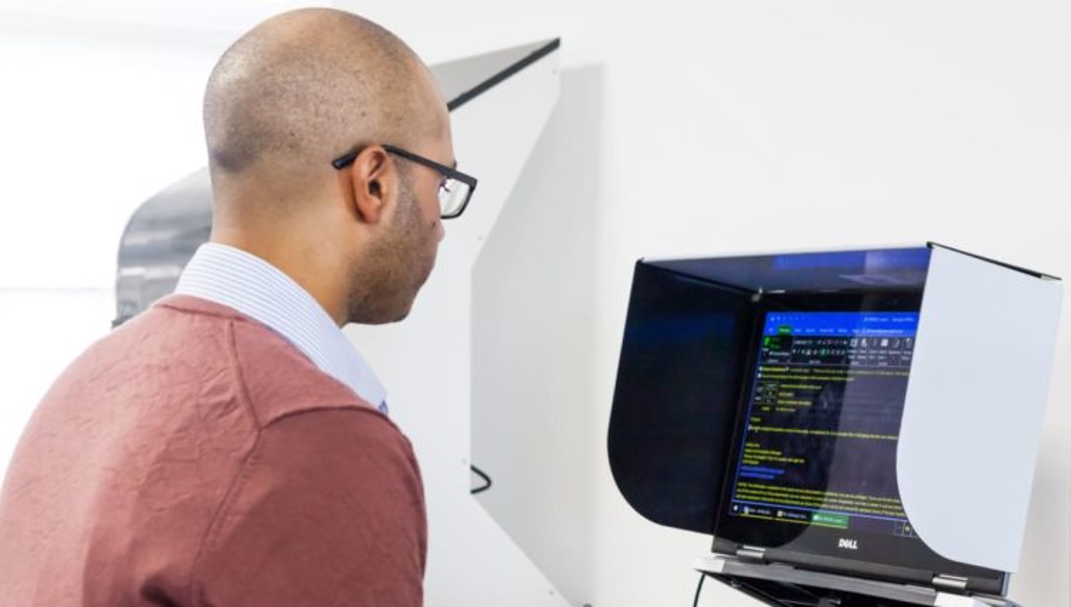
The dark curved panel at x=676, y=396: how much farther than the man's glasses at x=447, y=187? Use metres. -> 0.5 metres
I need to know which of the laptop screen at x=827, y=443 and point x=76, y=2 is farther from the camera. -> point x=76, y=2
What is the direct line distance between point x=544, y=44 and the laptop screen at x=827, y=443? Use metres. -> 0.7 metres
Say the depth of point x=254, y=520. Use metres. -> 1.2 metres
Of the two, point x=544, y=44 and point x=66, y=496, which one is farther back? -> point x=544, y=44
distance from the man's glasses at x=447, y=187 to point x=66, y=496? Use metres. -> 0.4 metres
Measure the straight-line distance from point x=76, y=2 to the dark curved panel at x=676, y=396. Use metres. -> 1.1 metres
